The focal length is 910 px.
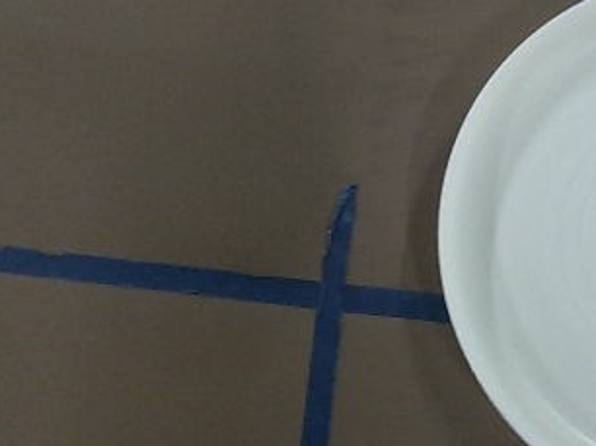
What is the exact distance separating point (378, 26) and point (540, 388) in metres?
0.141

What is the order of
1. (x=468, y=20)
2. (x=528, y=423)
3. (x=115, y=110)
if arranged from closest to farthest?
(x=528, y=423)
(x=468, y=20)
(x=115, y=110)

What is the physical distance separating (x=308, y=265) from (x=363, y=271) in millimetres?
20

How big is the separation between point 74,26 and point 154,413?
0.145 metres

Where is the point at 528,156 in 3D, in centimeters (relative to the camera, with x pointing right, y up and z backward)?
(8.0, 2.3, -30.6)

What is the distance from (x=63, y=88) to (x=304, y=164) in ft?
0.311

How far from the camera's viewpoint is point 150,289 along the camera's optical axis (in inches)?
13.17

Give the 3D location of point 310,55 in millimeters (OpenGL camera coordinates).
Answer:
(5, 61, -331)

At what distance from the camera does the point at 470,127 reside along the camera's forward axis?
0.981 ft

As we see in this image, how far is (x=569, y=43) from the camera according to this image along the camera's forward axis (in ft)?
0.986

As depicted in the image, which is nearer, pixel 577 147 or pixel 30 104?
pixel 577 147

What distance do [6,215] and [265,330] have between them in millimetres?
104

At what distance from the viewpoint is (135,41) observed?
0.344 metres

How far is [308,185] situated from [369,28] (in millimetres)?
62

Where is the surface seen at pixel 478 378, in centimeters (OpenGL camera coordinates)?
(5.9, -5.1, -29.5)

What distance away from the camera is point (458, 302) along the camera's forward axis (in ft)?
0.973

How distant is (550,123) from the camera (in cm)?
30.6

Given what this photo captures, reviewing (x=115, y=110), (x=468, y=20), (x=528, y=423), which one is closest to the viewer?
(x=528, y=423)

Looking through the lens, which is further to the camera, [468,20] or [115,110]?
[115,110]

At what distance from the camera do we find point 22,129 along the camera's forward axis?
349 millimetres

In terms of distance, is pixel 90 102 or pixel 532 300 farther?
pixel 90 102

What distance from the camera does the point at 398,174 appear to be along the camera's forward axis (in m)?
0.322

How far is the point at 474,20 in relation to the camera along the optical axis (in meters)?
0.322
